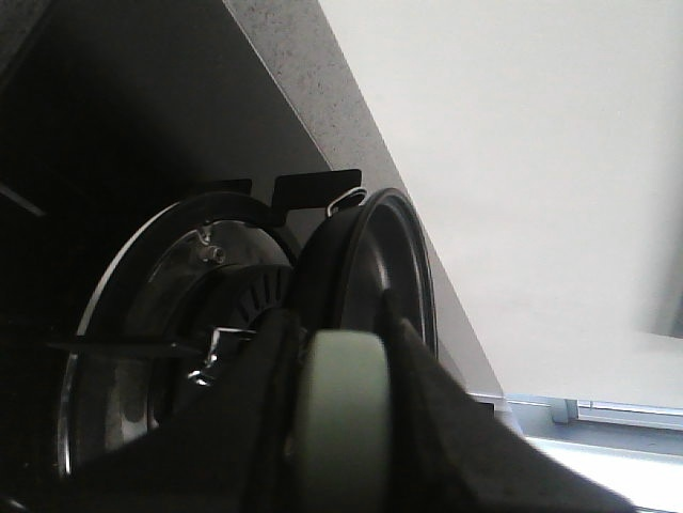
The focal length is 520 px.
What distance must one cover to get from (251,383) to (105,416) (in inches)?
4.88

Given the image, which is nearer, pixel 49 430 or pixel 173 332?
pixel 49 430

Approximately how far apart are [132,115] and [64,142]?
3.7cm

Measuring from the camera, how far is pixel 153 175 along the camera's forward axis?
22.6 cm

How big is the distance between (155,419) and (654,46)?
378 millimetres

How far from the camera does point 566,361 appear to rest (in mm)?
936

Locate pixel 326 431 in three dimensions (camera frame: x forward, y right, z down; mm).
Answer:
(86, -3, 33)

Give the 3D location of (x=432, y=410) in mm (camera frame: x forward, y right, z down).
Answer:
(79, 14, 27)

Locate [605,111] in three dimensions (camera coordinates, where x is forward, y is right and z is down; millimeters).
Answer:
(415, 207, -95)

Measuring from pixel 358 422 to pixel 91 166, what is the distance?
6.13 inches

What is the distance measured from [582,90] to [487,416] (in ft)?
1.265

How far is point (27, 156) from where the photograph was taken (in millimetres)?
173

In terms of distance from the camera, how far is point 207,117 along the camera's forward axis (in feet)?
0.859

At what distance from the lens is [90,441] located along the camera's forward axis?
0.579 ft

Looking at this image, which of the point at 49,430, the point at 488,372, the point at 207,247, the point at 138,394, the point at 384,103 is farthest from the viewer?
the point at 488,372

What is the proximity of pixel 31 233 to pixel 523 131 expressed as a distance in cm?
39.2

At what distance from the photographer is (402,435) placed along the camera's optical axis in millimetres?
84

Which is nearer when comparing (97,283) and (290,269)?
(97,283)

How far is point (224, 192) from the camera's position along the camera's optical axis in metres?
0.244

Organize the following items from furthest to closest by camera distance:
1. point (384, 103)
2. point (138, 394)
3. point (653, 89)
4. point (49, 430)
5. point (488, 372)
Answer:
point (488, 372), point (384, 103), point (653, 89), point (138, 394), point (49, 430)

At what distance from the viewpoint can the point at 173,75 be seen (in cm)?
24.1

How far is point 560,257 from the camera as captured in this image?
623 millimetres

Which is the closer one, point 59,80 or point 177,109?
point 59,80
